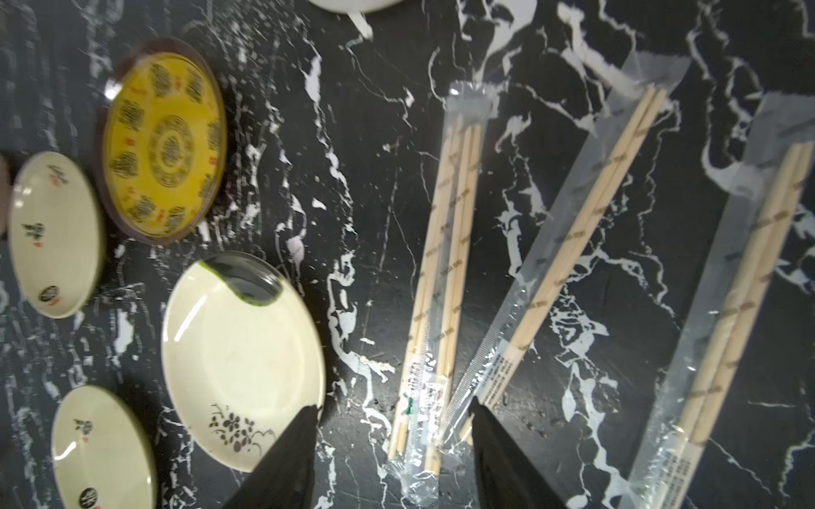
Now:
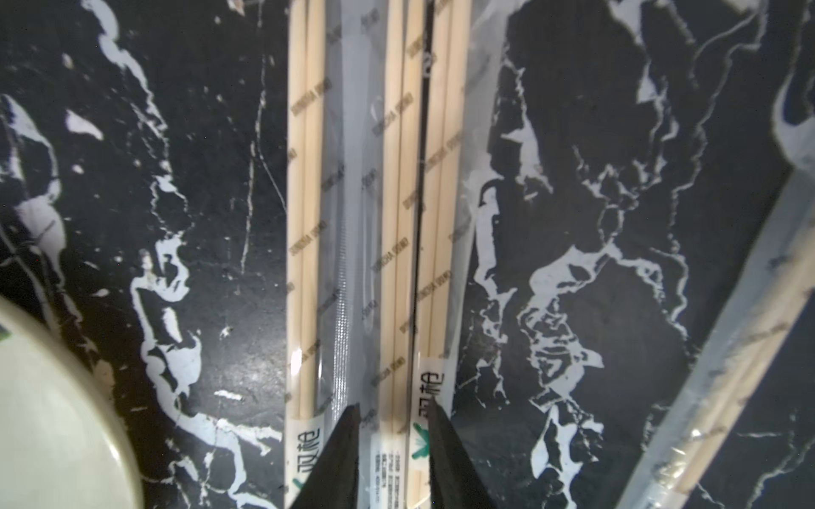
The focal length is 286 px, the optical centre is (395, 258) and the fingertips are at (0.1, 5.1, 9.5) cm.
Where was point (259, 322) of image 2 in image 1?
[386, 298]
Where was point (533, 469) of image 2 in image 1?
[565, 414]
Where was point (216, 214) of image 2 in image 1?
[370, 241]
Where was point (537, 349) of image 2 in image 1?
[556, 319]
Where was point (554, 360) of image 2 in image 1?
[570, 328]
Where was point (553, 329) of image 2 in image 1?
[566, 306]
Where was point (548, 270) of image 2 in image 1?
[557, 267]
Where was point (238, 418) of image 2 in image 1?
[371, 356]
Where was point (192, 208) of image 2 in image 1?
[359, 238]
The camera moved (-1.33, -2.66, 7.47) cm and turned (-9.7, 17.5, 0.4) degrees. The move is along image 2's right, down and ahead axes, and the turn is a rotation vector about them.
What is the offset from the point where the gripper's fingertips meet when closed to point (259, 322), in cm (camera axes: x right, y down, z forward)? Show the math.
Same point in image 1: (386, 298)
Lens distortion: small
With the camera's turn undone = (386, 298) rotated by (9.7, -17.5, -0.4) degrees = (295, 250)
Parallax in y = 250 - 322 = -72 px
Pixels from centre = 250 - 258 = -8 px
Depth = (focal length × move down - pixels from centre × move ahead) / parallax = (286 × (-2.66) - (-8) × 7.47) / (-72) = (-760.76 - (-59.76)) / (-72) = -701 / (-72) = 9.7 cm
Right of the camera ≈ -4.7 cm
Down from the camera ≈ 2.0 cm
Offset = (right, down, depth) - fingertips = (-4.7, 2.0, 9.7) - (0.1, 5.1, 9.5) = (-4.8, -3.1, 0.2) cm
Between the fingers? no
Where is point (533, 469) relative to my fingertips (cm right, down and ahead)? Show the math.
Same point in image 1: (565, 414)
Lens distortion: small
With the camera's turn undone = (565, 414) rotated by (9.7, -17.5, -0.4) degrees = (456, 342)
Parallax in y = 342 - 469 = -127 px
Pixels from centre = 342 - 258 = 84 px
Depth = (focal length × move down - pixels from centre × move ahead) / parallax = (286 × (-2.66) - 84 × 7.47) / (-127) = (-760.76 - 627.48) / (-127) = -1388.24 / (-127) = 10.9 cm
Right of the camera ≈ 5.3 cm
Down from the camera ≈ 7.6 cm
Offset = (right, down, depth) - fingertips = (5.3, 7.6, 10.9) - (0.1, 5.1, 9.5) = (5.2, 2.5, 1.4) cm
Between the fingers? no
